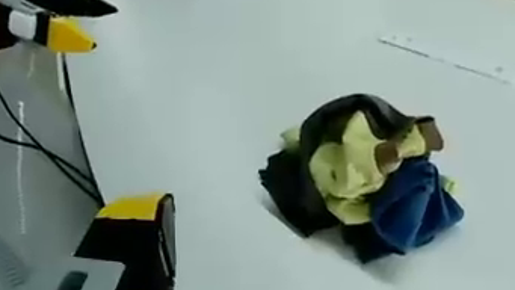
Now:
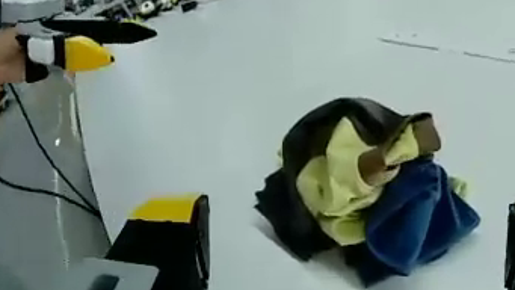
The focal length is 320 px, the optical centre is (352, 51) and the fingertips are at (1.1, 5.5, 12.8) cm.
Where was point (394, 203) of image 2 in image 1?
[397, 192]
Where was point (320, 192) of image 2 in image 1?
[333, 175]
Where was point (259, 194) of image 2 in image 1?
[261, 172]
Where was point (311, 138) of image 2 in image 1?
[324, 126]
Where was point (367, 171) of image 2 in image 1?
[382, 161]
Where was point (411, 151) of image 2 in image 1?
[418, 149]
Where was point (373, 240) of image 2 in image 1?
[379, 223]
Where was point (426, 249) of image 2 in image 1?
[420, 235]
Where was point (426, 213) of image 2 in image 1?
[422, 203]
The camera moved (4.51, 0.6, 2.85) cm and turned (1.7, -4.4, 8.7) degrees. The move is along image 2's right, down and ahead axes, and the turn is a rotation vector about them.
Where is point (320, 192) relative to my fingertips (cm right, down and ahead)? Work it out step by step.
In image 1: (333, 175)
Lens distortion: noticeable, but triangulation still works here
With the camera's turn undone = (333, 175) rotated by (-1.7, 4.4, -8.7) degrees = (377, 186)
Parallax in x = 377 - 320 = 57 px
Pixels from centre = 377 - 352 = 25 px
Depth = (focal length · move right - pixels from centre · move ahead) / parallax = (320 · 4.51 - 25 · 2.85) / 57 = (1443.2 - 71.25) / 57 = 1371.95 / 57 = 24.1 cm
Right of the camera ≈ -2.6 cm
Down from the camera ≈ 11.4 cm
From the fingertips = (right, down, depth) - fingertips = (-2.6, 11.4, 24.1) - (1.1, 5.5, 12.8) = (-3.7, 5.9, 11.3) cm
Is that point where the fingertips would close? no
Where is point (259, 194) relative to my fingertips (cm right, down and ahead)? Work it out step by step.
In image 1: (261, 172)
Lens distortion: too large to triangulate
Depth by eye ≈ 29.8 cm
Right of the camera ≈ -9.7 cm
Down from the camera ≈ 14.8 cm
From the fingertips = (right, down, depth) - fingertips = (-9.7, 14.8, 29.8) - (1.1, 5.5, 12.8) = (-10.8, 9.3, 17.0) cm
Is that point where the fingertips would close? no
